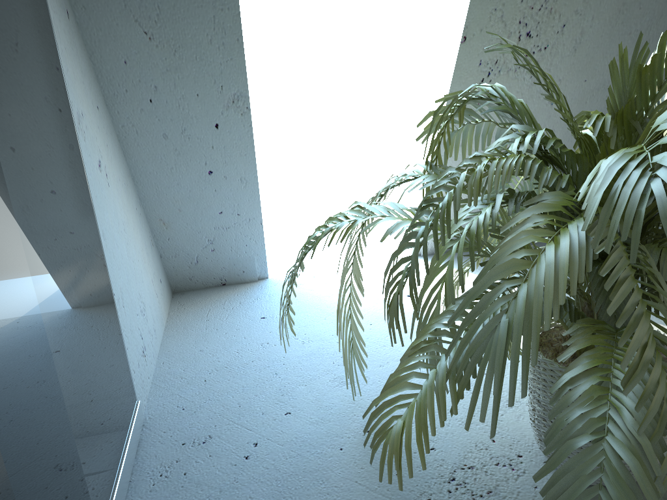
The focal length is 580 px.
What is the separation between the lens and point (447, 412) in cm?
146

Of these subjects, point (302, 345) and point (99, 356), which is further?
point (302, 345)

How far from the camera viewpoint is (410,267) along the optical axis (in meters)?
0.92

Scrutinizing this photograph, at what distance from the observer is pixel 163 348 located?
199 centimetres

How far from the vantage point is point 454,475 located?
1237mm

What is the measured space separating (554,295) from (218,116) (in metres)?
1.31

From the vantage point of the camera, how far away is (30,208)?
0.97 m

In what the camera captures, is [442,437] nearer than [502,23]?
Yes

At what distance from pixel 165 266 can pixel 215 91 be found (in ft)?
2.92

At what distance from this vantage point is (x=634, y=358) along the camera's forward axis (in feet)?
2.27

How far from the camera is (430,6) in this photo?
1983mm

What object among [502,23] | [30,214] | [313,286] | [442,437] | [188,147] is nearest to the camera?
[30,214]

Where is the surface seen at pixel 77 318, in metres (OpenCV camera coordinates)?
(-0.50, 0.14, 1.14)

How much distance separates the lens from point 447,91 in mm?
1951

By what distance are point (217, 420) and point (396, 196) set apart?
1.56 meters

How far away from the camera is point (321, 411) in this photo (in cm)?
152

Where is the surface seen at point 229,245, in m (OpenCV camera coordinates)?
(-0.42, -0.02, 2.34)

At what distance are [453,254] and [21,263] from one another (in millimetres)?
697

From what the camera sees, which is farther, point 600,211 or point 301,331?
point 301,331

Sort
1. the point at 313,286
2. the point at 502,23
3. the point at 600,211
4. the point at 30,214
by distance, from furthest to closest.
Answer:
the point at 313,286 → the point at 502,23 → the point at 30,214 → the point at 600,211

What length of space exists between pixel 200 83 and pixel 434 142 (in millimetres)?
815

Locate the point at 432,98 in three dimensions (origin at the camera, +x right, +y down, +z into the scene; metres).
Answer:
(0.36, -0.55, 2.10)

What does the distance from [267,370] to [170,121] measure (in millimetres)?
828
